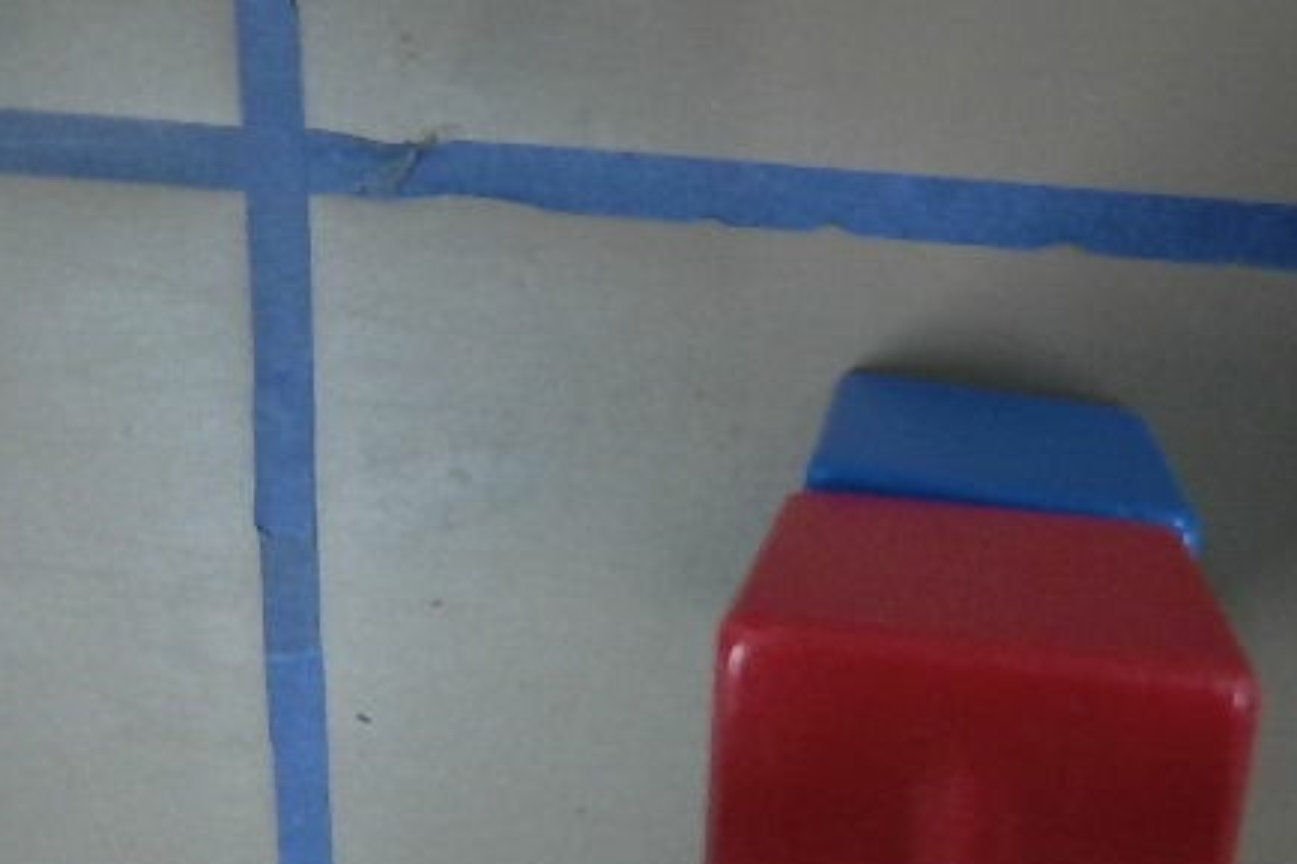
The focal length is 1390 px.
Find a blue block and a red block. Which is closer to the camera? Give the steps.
Blue block: at (999, 446), depth ≈ 18.9 cm
Red block: at (981, 814), depth ≈ 12.9 cm
Depths: 12.9 < 18.9
Closer: red block
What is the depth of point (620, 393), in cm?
22.3
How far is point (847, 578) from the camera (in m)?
0.141
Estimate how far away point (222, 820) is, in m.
0.252
